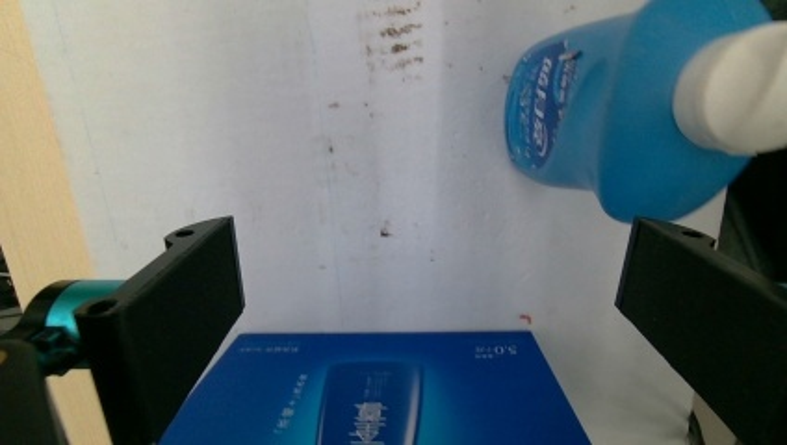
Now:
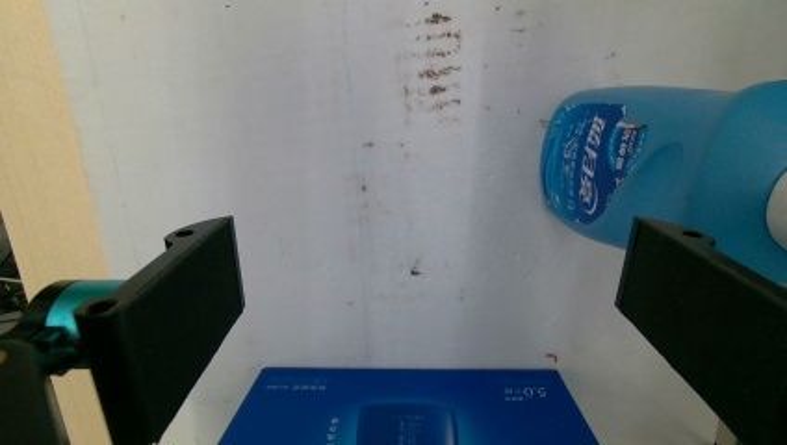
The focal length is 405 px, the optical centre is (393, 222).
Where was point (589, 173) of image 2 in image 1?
[540, 114]
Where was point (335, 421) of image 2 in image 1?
[303, 377]
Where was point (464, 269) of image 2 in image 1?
[434, 230]
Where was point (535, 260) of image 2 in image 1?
[504, 219]
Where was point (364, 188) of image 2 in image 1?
[331, 149]
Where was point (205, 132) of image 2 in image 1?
[173, 97]
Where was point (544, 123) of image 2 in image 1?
[507, 78]
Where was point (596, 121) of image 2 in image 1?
[545, 62]
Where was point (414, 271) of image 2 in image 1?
[384, 233]
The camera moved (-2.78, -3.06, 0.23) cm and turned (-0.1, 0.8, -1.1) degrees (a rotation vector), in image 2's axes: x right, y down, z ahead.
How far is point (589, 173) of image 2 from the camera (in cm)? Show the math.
In image 1: (540, 114)
Lens distortion: small
With the camera's turn undone = (540, 114) rotated by (0.1, -0.8, 1.1) degrees = (536, 117)
Shift in y = 117 − 173 = -56 px
Pixels from centre = 117 − 222 = -105 px
Depth = (focal length × move down − pixels from centre × move ahead) / shift = (405 × (-3.06) − (-105) × 0.23) / (-56) = (-1239.3 − (-24.15)) / (-56) = -1215.15 / (-56) = 21.7 cm
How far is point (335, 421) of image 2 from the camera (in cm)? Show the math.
In image 1: (303, 377)
Lens distortion: small
With the camera's turn undone = (303, 377) rotated by (0.1, -0.8, 1.1) degrees = (294, 375)
Shift in y = 375 − 421 = -46 px
Pixels from centre = 375 − 222 = 153 px
Depth = (focal length × move down − pixels from centre × move ahead) / shift = (405 × (-3.06) − 153 × 0.23) / (-46) = (-1239.3 − 35.19) / (-46) = -1274.49 / (-46) = 27.7 cm
